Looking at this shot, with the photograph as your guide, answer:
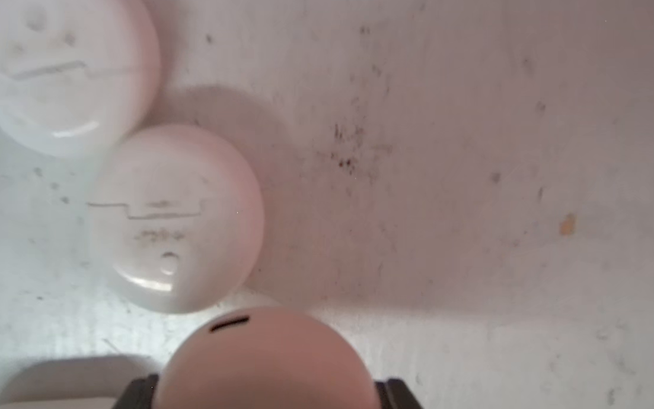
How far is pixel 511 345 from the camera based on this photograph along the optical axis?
14.0 centimetres

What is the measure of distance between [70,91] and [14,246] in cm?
5.8

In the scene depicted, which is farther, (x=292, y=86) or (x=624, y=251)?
(x=624, y=251)

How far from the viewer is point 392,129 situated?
0.399 ft

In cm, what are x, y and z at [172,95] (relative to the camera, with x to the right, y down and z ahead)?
(-4.7, -3.0, 11.2)

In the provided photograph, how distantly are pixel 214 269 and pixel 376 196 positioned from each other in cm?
5.3

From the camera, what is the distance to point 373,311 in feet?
0.44

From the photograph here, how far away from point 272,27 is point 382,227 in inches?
2.57

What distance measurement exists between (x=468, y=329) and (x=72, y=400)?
0.13 metres

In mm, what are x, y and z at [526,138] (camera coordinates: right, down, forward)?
(58, -19, 127)

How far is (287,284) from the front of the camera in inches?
5.06

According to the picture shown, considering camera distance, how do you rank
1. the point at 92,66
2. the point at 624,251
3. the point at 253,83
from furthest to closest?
the point at 624,251
the point at 253,83
the point at 92,66

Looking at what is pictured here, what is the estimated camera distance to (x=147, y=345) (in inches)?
5.01

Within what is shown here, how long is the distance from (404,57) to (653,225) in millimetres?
90

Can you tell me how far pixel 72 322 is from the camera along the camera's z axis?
12.3 centimetres

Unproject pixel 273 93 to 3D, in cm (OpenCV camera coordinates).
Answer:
(-1.7, -3.1, 11.5)

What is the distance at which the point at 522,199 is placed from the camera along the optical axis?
0.13m

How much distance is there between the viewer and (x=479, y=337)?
139mm

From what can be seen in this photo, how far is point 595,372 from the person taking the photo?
0.14m

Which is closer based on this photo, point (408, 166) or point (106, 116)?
point (106, 116)

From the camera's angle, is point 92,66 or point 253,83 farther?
point 253,83

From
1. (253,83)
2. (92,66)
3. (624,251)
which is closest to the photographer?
(92,66)
